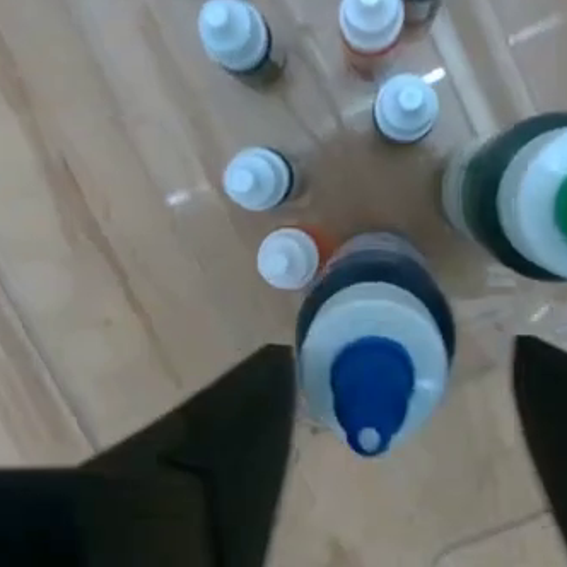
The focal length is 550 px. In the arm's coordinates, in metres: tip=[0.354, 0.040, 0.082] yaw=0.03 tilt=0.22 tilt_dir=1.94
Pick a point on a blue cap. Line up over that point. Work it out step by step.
Blue cap: at (371, 369)
Going straight down, the gripper lands at: (407, 354)
Error right in the picture ≈ -0.006 m
Error up in the picture ≈ 0.004 m
Picture right, in the arm's axes = (cos(yaw), sin(yaw)) = (cos(0.03), sin(0.03)) = (1.000, 0.030)
Picture up, in the arm's axes = (-sin(yaw), cos(yaw)) = (-0.030, 1.000)
Move = error right × picture right + error up × picture up = -0.006 × (1.000, 0.030) + 0.004 × (-0.030, 1.000) = (-0.006, 0.004) m
New position = tip + move = (0.354, 0.040) + (-0.006, 0.004) = (0.348, 0.044) m
Distance to move = √((-0.006)² + 0.004²) = 0.007 m
Already lined up (within 0.02 m)? 0.007 < 0.02, so yes
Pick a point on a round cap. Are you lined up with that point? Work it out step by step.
Round cap: at (371, 11)
Going straight down, the gripper lands at: (407, 354)
Error right in the picture ≈ -0.010 m
Error up in the picture ≈ 0.080 m
Picture right, in the arm's axes = (cos(yaw), sin(yaw)) = (cos(0.03), sin(0.03)) = (1.000, 0.030)
Picture up, in the arm's axes = (-sin(yaw), cos(yaw)) = (-0.030, 1.000)
Move = error right × picture right + error up × picture up = -0.010 × (1.000, 0.030) + 0.080 × (-0.030, 1.000) = (-0.012, 0.080) m
New position = tip + move = (0.354, 0.040) + (-0.012, 0.080) = (0.342, 0.120) m
Distance to move = √((-0.012)² + 0.080²) = 0.081 m
Lined up (within 0.02 m)? 0.081 ≥ 0.02, so no
